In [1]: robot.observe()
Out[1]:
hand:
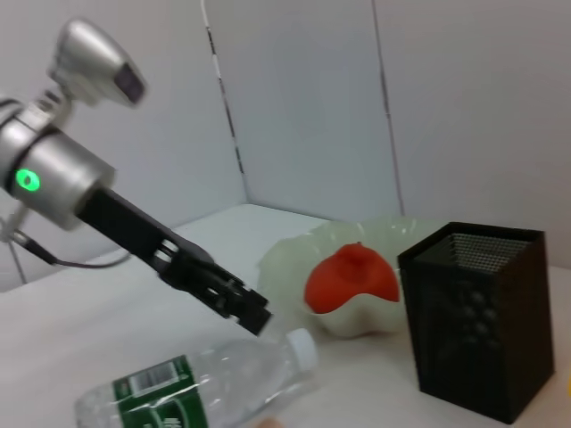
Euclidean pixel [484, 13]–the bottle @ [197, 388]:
0.418 meters
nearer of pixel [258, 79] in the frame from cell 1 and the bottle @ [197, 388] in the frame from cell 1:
the bottle @ [197, 388] in the frame from cell 1
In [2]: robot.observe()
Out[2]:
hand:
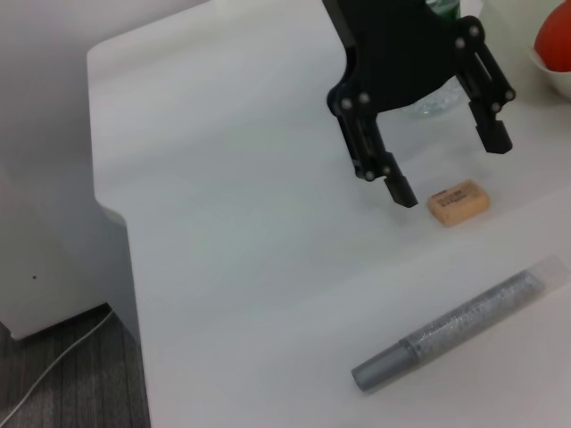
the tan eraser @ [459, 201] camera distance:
0.344 meters
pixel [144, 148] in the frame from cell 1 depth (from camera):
0.897 meters
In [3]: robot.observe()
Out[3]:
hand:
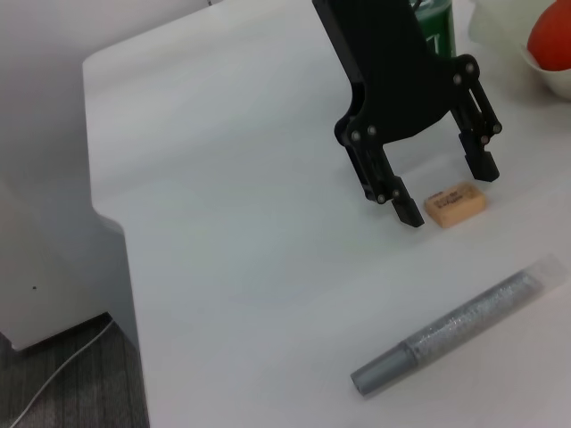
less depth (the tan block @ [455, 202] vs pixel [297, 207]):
the tan block @ [455, 202]
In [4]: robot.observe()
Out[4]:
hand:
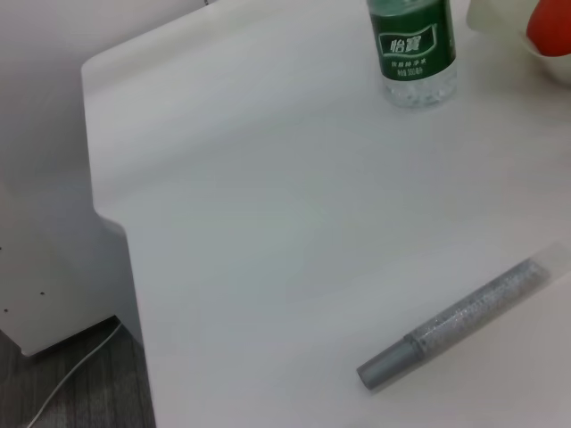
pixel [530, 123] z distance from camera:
0.385 meters
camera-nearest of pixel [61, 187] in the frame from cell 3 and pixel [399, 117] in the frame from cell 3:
pixel [399, 117] in the frame from cell 3
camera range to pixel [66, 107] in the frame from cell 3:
0.819 meters
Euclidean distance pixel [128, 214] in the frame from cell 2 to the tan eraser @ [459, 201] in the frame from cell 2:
0.261 meters
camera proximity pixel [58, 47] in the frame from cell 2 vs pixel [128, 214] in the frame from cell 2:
pixel [128, 214] in the frame from cell 2
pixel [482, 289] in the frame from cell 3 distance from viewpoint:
0.303 meters
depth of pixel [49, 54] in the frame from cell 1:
0.791 meters
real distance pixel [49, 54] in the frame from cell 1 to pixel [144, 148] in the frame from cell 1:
0.194 meters
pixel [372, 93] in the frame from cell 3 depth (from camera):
0.305 meters
